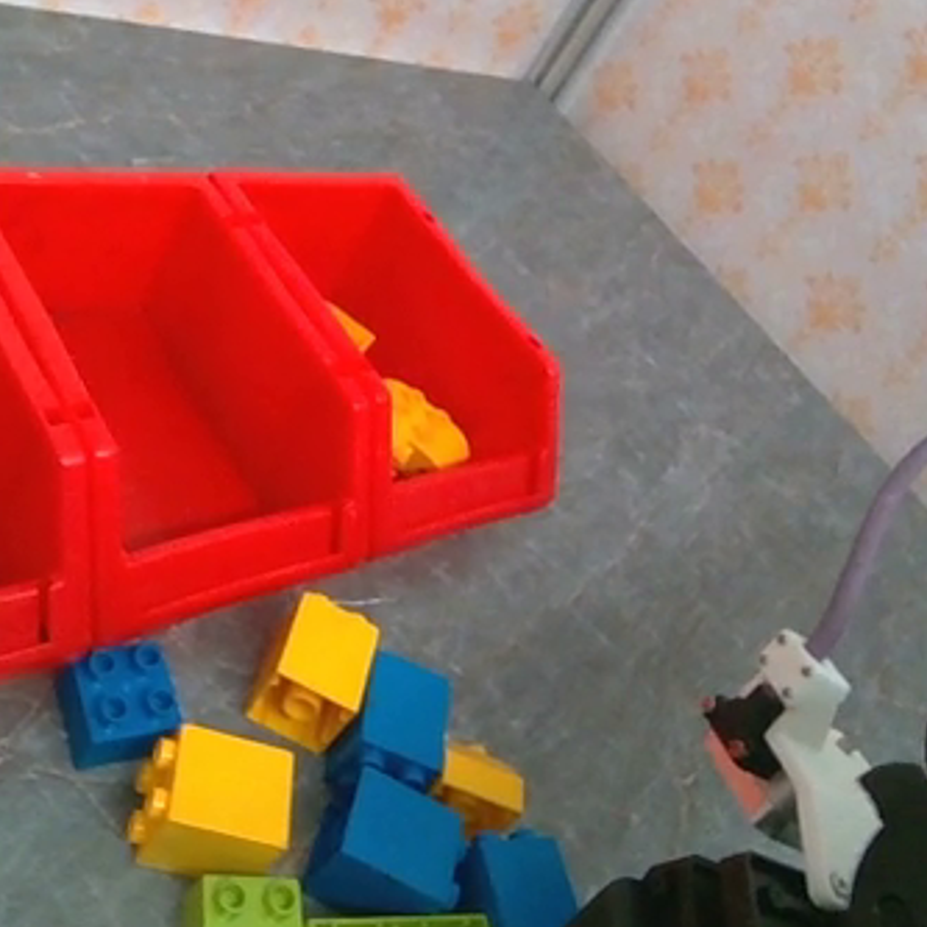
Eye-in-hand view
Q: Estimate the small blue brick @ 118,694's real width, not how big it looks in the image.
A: 36 millimeters, roughly.
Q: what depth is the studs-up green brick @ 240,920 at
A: It's about 319 millimeters away.
